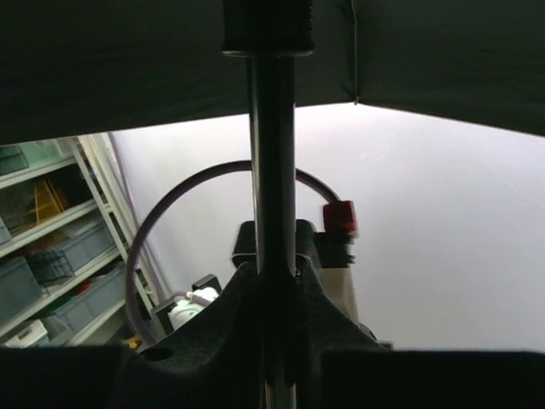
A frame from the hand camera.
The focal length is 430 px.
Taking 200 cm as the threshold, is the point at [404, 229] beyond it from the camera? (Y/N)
N
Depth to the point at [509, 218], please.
67.9 cm
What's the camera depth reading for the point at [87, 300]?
215.4 cm
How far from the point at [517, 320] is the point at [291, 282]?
77.3 cm
